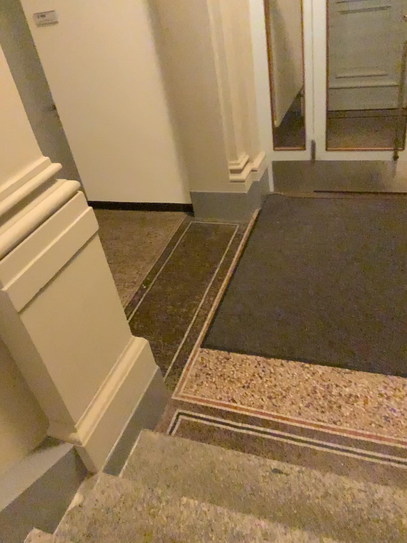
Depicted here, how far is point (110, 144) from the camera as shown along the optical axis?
415 centimetres

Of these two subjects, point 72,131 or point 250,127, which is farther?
point 72,131

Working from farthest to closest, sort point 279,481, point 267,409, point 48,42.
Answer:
1. point 48,42
2. point 267,409
3. point 279,481

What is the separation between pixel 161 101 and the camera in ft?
12.3

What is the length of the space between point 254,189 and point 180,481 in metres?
2.65

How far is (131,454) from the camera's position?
2131 millimetres

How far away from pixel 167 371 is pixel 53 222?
1.39 metres

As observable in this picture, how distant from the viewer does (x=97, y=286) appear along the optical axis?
6.36 feet

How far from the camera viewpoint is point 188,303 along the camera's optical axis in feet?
10.6

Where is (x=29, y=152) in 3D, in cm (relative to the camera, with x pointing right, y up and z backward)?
(-60, 39, -156)

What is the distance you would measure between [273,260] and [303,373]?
111cm

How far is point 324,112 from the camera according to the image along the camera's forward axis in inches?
153

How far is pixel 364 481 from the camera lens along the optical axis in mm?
1918

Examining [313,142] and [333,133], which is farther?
[333,133]

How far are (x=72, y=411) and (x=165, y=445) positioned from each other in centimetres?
57

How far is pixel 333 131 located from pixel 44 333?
368cm

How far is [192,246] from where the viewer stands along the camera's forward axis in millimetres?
3844

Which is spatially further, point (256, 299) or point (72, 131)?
point (72, 131)

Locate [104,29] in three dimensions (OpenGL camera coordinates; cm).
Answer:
(-77, 184, -352)

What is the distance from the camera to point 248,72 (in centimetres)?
361

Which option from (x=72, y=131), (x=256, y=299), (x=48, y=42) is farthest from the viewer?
(x=72, y=131)

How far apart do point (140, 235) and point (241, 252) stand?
102cm

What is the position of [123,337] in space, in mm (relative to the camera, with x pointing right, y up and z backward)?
(-385, -346, -2182)
